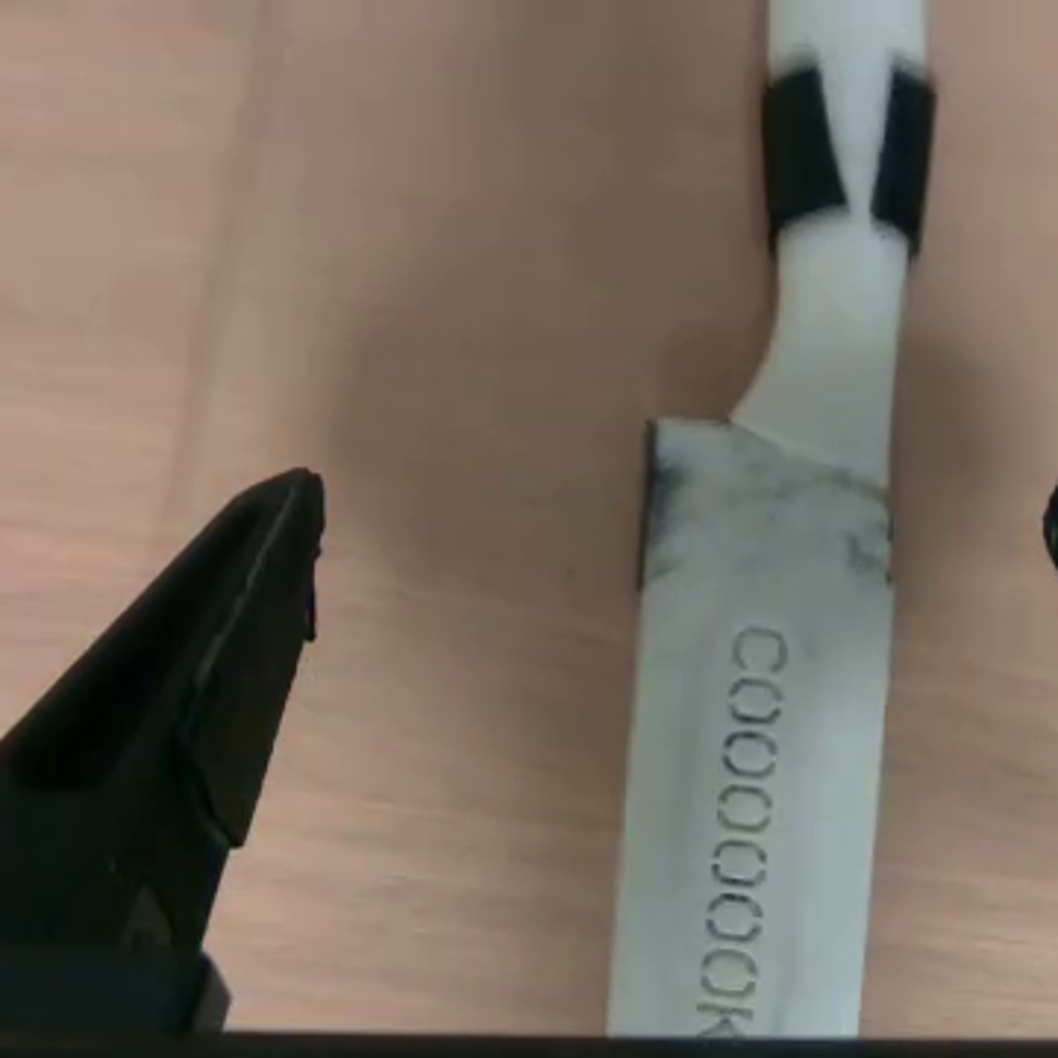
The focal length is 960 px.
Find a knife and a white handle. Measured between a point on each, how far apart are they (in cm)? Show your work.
Knife: pixel (765, 574), depth ≈ 17.6 cm
White handle: pixel (818, 401), depth ≈ 18.0 cm
Offset in the image plane ≈ 3.4 cm
Depth offset = 18.0 − 17.6 = 0.4 cm
Total distance = √(offset in the image plane² + depth offset²) = √(3.4² + 0.4²) = 3.4 cm
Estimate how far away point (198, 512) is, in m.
0.195
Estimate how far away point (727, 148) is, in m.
0.208
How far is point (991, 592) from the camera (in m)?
0.190
